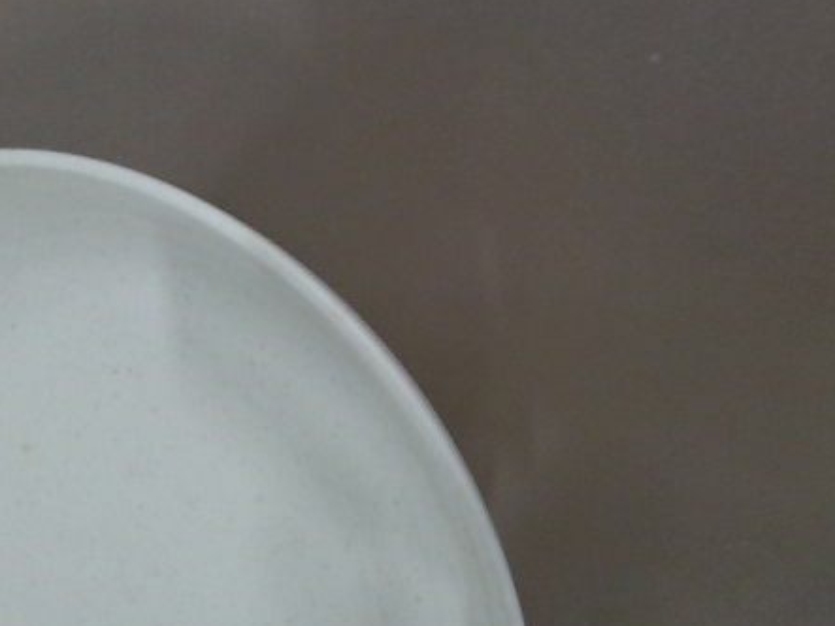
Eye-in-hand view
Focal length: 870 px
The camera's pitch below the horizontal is 67°.
